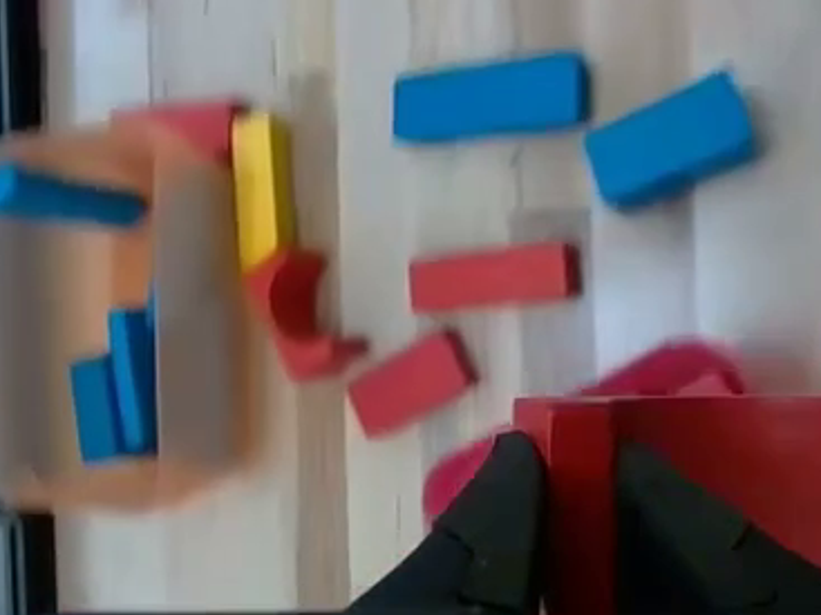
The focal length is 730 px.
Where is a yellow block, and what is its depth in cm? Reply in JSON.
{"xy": [260, 133], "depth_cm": 36.5}
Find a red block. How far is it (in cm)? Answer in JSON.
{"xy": [529, 273], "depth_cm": 30.9}
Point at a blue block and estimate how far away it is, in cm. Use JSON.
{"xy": [515, 97], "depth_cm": 31.0}
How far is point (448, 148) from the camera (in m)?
0.340
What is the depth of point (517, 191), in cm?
32.6
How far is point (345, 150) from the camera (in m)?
0.363
